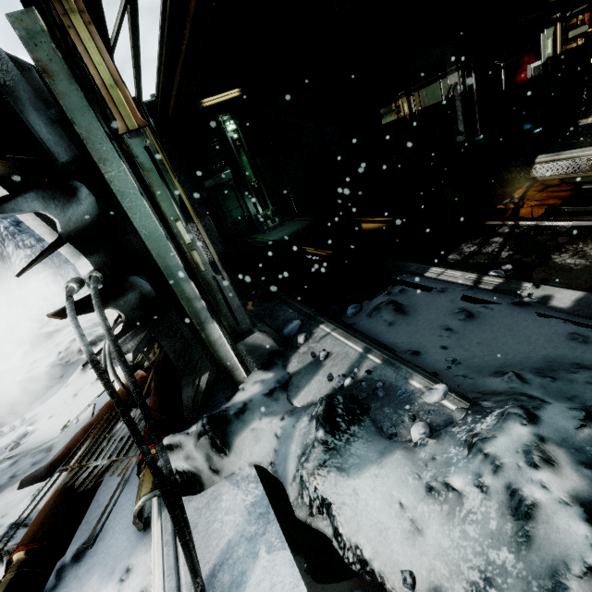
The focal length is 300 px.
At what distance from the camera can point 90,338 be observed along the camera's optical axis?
20.6 ft

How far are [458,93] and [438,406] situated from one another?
8.99m

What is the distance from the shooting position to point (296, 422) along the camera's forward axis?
1919mm

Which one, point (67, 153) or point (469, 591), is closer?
point (469, 591)

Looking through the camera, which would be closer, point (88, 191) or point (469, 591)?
point (469, 591)

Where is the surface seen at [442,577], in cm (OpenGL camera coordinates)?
(54, -105, -110)

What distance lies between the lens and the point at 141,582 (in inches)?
66.9

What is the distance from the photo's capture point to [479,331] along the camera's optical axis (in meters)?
2.68

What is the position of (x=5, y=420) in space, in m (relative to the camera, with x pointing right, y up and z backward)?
(-4.50, -1.93, -4.58)

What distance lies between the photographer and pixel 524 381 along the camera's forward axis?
182 centimetres

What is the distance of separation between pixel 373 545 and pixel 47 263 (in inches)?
569

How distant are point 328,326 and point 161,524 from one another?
1938 mm

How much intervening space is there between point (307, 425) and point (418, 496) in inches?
27.8

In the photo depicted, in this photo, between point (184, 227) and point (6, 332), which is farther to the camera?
point (6, 332)

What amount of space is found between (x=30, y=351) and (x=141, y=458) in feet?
25.6

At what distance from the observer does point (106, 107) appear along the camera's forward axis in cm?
168

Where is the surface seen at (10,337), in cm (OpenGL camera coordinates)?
(-979, -141, -1016)

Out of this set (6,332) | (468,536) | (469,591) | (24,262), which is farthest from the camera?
(24,262)

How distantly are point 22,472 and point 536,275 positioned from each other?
5.72 metres

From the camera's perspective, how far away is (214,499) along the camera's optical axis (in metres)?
1.75

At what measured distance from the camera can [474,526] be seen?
1109mm

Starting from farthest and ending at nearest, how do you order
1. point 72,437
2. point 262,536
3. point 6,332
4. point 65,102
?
point 6,332, point 72,437, point 65,102, point 262,536

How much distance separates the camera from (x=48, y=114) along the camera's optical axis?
75.0 inches
